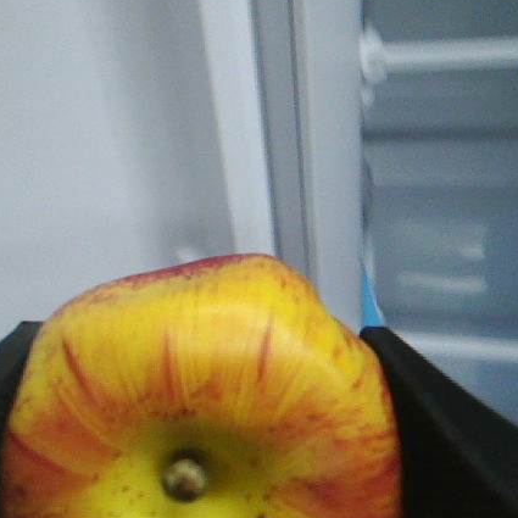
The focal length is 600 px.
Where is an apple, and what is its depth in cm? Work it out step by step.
Position in the image: (196, 395)
Edges: (17, 391), (388, 391)
Size in the image = 388 − 17 = 371 px
Actual size ≈ 5.5 cm
Depth = focal length × actual size ÷ size in the image = 600 × 5.5 ÷ 371 = 8.9 cm
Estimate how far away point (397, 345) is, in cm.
10.1
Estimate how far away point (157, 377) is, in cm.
8.3
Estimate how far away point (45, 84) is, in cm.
19.4
